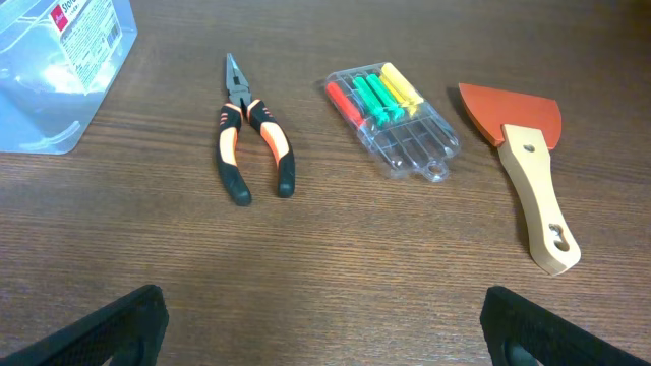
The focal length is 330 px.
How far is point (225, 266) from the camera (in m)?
0.203
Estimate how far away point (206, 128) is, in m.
0.267
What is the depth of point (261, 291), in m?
0.197
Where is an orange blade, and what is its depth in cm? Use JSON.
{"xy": [498, 107], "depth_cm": 30.4}
